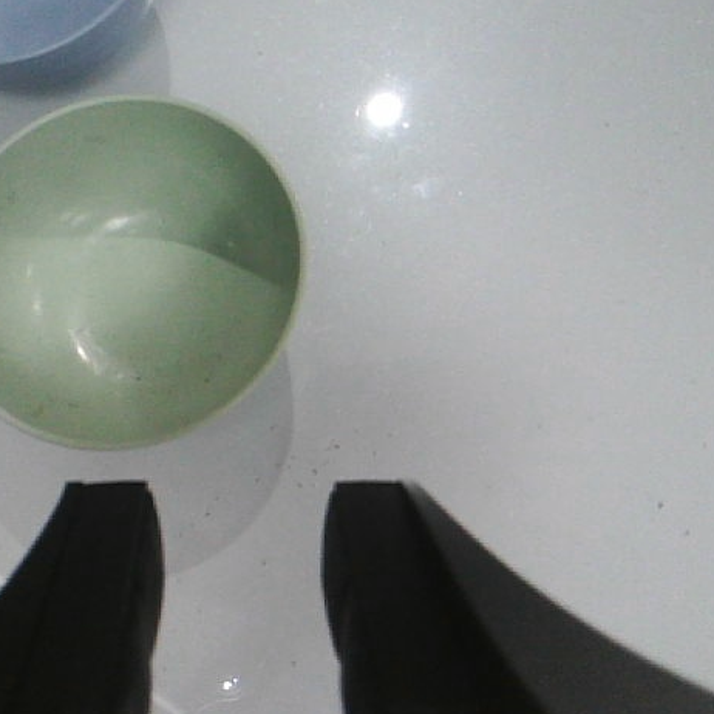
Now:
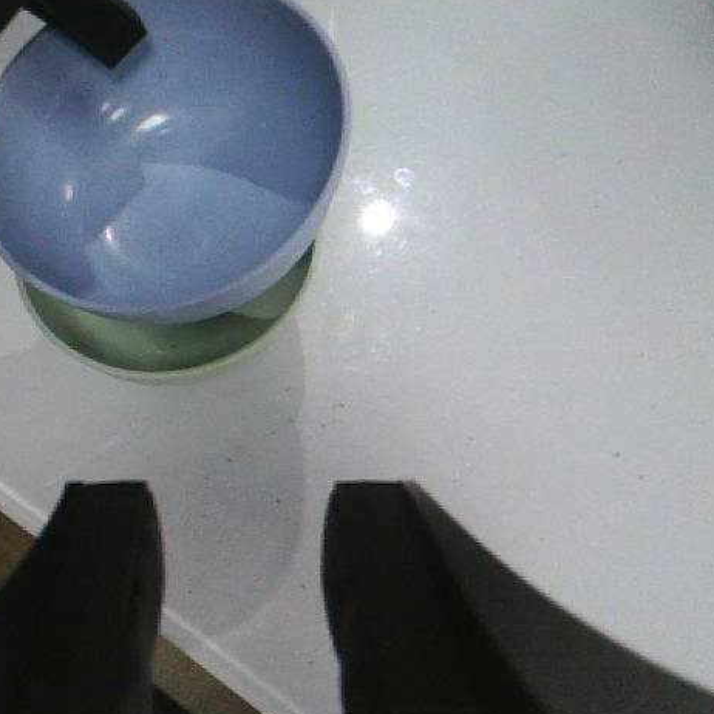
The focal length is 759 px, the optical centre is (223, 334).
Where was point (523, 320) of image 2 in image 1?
[548, 338]
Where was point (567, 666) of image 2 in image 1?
on the gripper
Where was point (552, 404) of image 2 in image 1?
[581, 441]
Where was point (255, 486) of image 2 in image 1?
[239, 545]
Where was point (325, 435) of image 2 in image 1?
[318, 482]
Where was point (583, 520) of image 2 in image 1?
[615, 580]
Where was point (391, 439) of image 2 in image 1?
hidden
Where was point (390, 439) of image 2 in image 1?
hidden
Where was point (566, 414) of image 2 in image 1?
[597, 454]
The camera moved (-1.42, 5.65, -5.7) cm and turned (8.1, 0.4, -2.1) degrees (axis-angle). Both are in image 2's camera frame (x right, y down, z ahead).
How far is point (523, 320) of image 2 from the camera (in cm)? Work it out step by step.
Match in image 1: (548, 338)
Lens distortion: small
Without the rotation = (548, 338) rotated by (-8.1, -0.4, 2.1) degrees = (543, 458)
Shift in y = 458 - 320 = 138 px
Pixels from centre = 458 - 334 = 124 px
Depth = (focal length * move down - pixels from centre * move ahead) / shift = (759 * 5.65 - 124 * (-5.7)) / 138 = (4288.35 - (-706.8)) / 138 = 4995.15 / 138 = 36.2 cm
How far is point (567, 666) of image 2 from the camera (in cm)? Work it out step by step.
Match in image 1: it moves with the camera, so can't triangulate
Depth by eye ~ 7.1 cm
